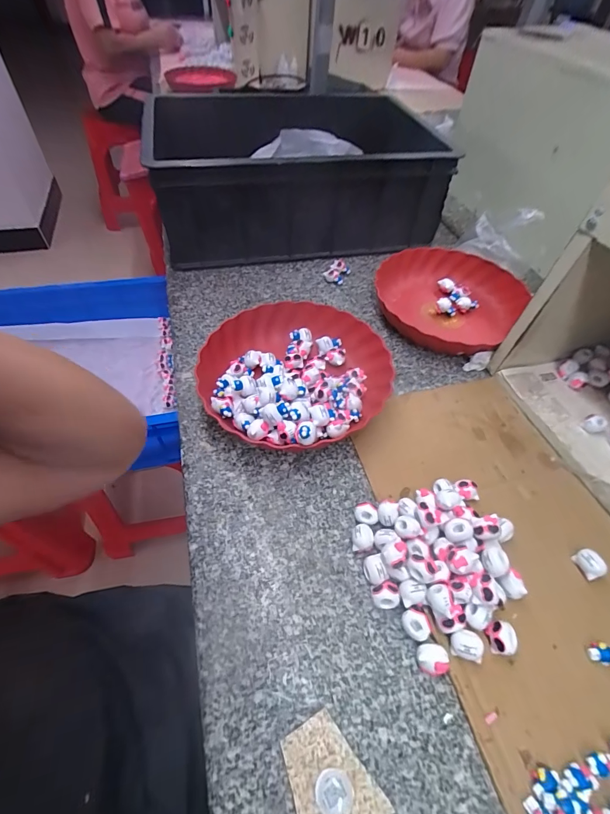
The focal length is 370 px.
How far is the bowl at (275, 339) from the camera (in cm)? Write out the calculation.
Endpoints: (194, 376), (395, 376)
Actual size: about 26.5 cm
Size in pixels = 395 - 194 = 201 px
Distance from the camera = focal length * actual size / size in pixels = 370 * 26.5 / 201 = 48.8 cm
